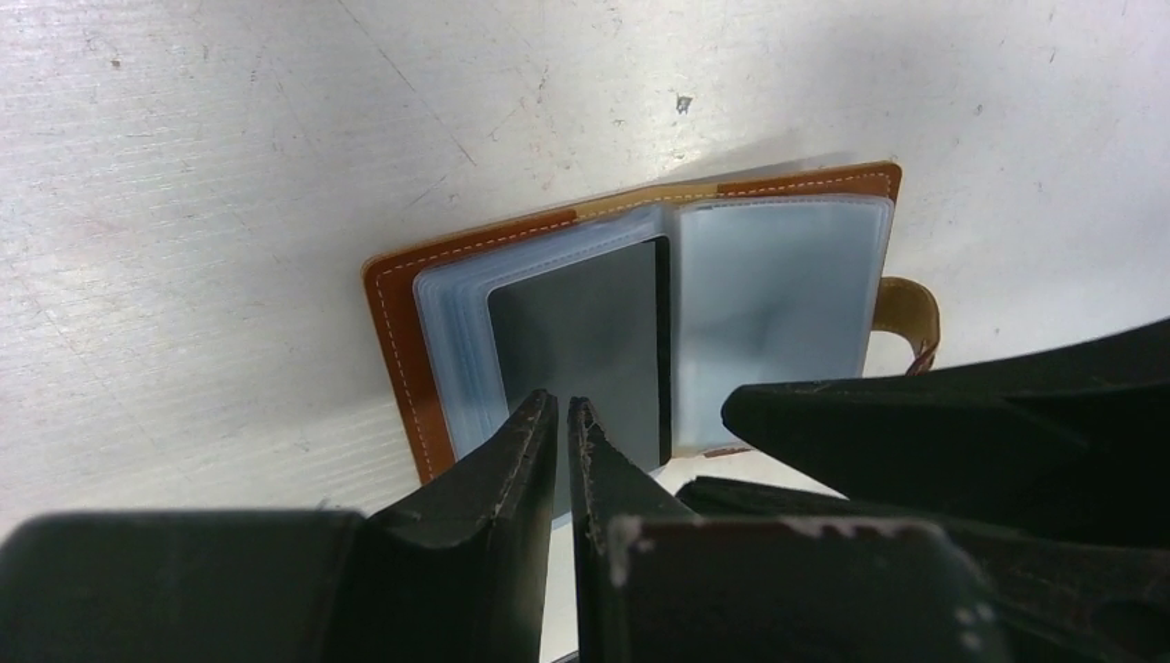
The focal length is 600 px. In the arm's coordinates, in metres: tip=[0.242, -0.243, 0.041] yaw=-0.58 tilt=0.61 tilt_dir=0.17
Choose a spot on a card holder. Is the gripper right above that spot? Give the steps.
Card holder: pixel (904, 307)
Spot straight below the gripper: (536, 377)
Gap right in the image ~ 0.139 m
Gap up in the image ~ -0.004 m
Image right, in the arm's axes = (cos(yaw), sin(yaw)) = (cos(-0.58), sin(-0.58)) = (0.836, -0.548)
Image up, in the arm's axes = (-sin(yaw), cos(yaw)) = (0.548, 0.836)
Move = gap right * image right + gap up * image up = 0.139 * (0.836, -0.548) + (-0.004) * (0.548, 0.836) = (0.114, -0.080) m
New position = tip + move = (0.242, -0.243) + (0.114, -0.080) = (0.356, -0.323) m
Distance to move = sqrt(0.114**2 + (-0.080)**2) = 0.139 m
Lined up (within 0.02 m)? 0.139 >= 0.02, so no
